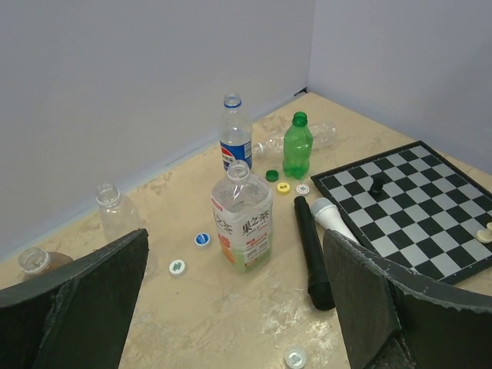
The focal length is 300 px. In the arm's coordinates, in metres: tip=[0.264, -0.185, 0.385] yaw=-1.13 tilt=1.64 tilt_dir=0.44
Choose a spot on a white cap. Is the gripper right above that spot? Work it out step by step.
White cap: at (294, 355)
Spot straight below the gripper: below the image
Gap right in the image ≈ 0.055 m
Gap up in the image ≈ 0.053 m
Image right, in the arm's axes = (cos(yaw), sin(yaw)) = (cos(-1.13), sin(-1.13)) = (0.427, -0.904)
Image up, in the arm's axes = (-sin(yaw), cos(yaw)) = (0.904, 0.427)
Move = gap right × image right + gap up × image up = 0.055 × (0.427, -0.904) + 0.053 × (0.904, 0.427) = (0.071, -0.027) m
Target = tip + move = (0.264, -0.185) + (0.071, -0.027) = (0.335, -0.212) m
Distance to move = √(0.071² + (-0.027)²) = 0.076 m
Lined up (within 0.02 m)? 0.076 ≥ 0.02, so no
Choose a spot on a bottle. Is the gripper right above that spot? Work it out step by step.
Bottle: at (241, 195)
Spot straight below the gripper: below the image
Gap right in the image ≈ -0.014 m
Gap up in the image ≈ 0.203 m
Image right, in the arm's axes = (cos(yaw), sin(yaw)) = (cos(-1.13), sin(-1.13)) = (0.427, -0.904)
Image up, in the arm's axes = (-sin(yaw), cos(yaw)) = (0.904, 0.427)
Move = gap right × image right + gap up × image up = -0.014 × (0.427, -0.904) + 0.203 × (0.904, 0.427) = (0.178, 0.099) m
Target = tip + move = (0.264, -0.185) + (0.178, 0.099) = (0.442, -0.086) m
Distance to move = √(0.178² + 0.099²) = 0.204 m
Lined up (within 0.02 m)? 0.204 ≥ 0.02, so no
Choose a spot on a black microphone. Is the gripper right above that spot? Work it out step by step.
Black microphone: at (318, 282)
Spot straight below the gripper: below the image
Gap right in the image ≈ 0.099 m
Gap up in the image ≈ 0.144 m
Image right, in the arm's axes = (cos(yaw), sin(yaw)) = (cos(-1.13), sin(-1.13)) = (0.427, -0.904)
Image up, in the arm's axes = (-sin(yaw), cos(yaw)) = (0.904, 0.427)
Move = gap right × image right + gap up × image up = 0.099 × (0.427, -0.904) + 0.144 × (0.904, 0.427) = (0.172, -0.028) m
Target = tip + move = (0.264, -0.185) + (0.172, -0.028) = (0.436, -0.213) m
Distance to move = √(0.172² + (-0.028)²) = 0.174 m
Lined up (within 0.02 m)? 0.174 ≥ 0.02, so no
